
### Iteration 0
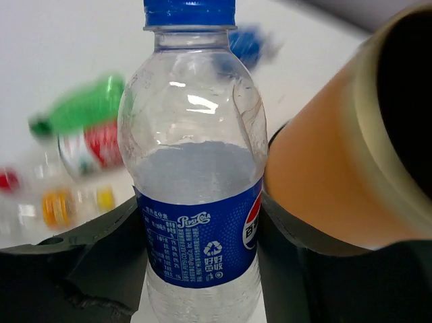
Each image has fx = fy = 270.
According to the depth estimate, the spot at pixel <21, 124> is 0.443m from the camera.
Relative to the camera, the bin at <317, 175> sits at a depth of 0.274m.
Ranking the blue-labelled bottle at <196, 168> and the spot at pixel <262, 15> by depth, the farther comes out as the spot at pixel <262, 15>.

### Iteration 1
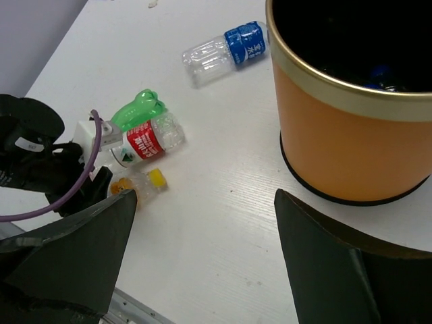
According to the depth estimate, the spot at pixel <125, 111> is 0.526m from the camera.
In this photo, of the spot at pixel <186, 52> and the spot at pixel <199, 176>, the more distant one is the spot at pixel <186, 52>.
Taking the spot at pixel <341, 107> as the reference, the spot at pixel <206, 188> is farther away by 0.278m.

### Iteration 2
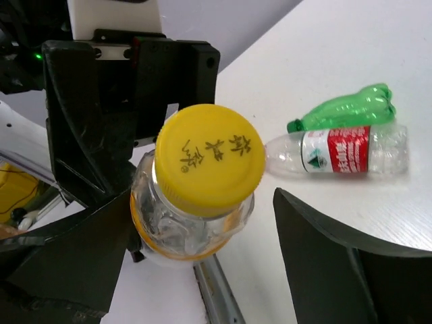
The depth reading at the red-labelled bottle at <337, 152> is 0.353m.
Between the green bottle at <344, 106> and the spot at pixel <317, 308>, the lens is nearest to the spot at pixel <317, 308>.
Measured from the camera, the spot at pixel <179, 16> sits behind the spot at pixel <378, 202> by 0.332m.
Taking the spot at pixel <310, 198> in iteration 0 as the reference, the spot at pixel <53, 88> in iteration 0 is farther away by 0.159m.

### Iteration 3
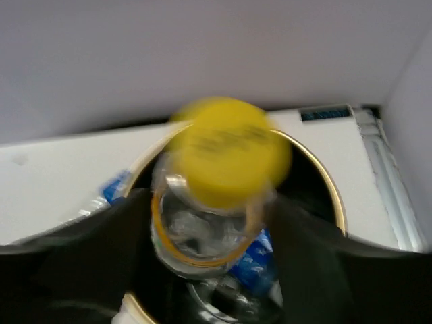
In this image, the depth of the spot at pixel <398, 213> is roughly 0.483m.
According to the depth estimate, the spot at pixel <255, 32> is 0.445m from the camera.

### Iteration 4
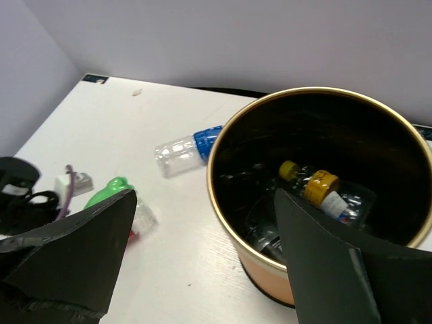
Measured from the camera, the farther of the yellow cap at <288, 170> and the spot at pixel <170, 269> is the spot at pixel <170, 269>.
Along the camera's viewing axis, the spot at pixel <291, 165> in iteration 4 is 0.433m out.
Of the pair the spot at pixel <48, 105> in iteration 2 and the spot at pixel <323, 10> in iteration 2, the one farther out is the spot at pixel <323, 10> in iteration 2.
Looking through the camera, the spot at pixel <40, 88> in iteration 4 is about 0.845m away.
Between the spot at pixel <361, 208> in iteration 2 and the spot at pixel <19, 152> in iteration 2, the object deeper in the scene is the spot at pixel <19, 152> in iteration 2.
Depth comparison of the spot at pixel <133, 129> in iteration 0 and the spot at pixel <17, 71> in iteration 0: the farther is the spot at pixel <17, 71> in iteration 0.
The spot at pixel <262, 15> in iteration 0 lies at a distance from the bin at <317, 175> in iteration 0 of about 0.424m.
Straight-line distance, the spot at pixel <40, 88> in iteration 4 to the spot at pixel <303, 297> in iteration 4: 1.003m.
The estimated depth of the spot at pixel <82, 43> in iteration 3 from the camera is 0.470m.
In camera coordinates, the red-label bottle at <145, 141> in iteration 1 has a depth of 0.482m.
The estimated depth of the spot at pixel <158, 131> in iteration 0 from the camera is 0.092m.
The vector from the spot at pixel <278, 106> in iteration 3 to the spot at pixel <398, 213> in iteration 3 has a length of 0.324m.
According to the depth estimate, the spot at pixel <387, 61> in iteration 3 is 0.476m from the camera.
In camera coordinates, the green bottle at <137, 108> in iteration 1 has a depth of 0.519m.
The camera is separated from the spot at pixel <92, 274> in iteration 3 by 0.081m.
